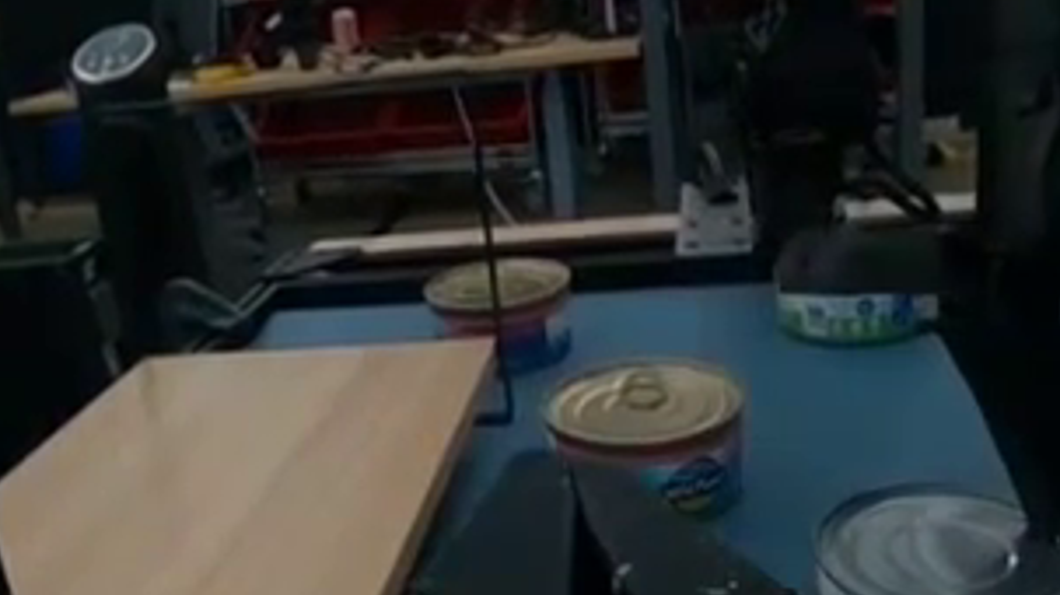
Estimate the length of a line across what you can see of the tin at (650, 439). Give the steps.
Physical size: about 7.4 cm
Opposite edges: (554, 439), (739, 439)
Size in the image = 739 - 554 = 185 px
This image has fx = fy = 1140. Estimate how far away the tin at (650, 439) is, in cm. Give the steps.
Distance from the camera = focal length * physical size / size in the image = 1140 * 7.4 / 185 = 45.6 cm
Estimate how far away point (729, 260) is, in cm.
73.1
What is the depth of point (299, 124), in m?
3.554
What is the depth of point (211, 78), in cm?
306.4
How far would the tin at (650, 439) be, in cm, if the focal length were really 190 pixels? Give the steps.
Distance from the camera = focal length * physical size / size in the image = 190 * 7.4 / 185 = 7.6 cm
